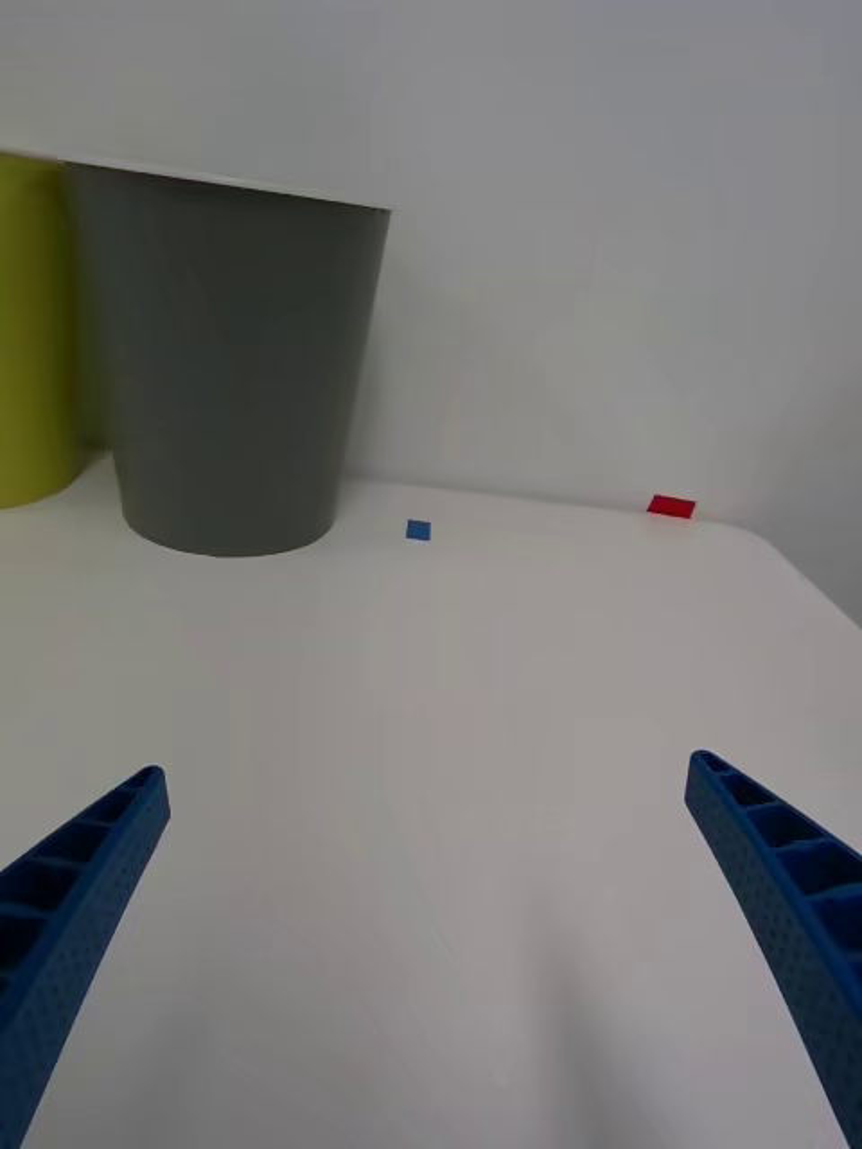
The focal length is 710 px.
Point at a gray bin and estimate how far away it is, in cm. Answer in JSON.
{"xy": [232, 361], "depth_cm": 41.6}
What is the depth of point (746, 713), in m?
0.40
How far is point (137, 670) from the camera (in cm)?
35.9
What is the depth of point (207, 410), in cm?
43.0
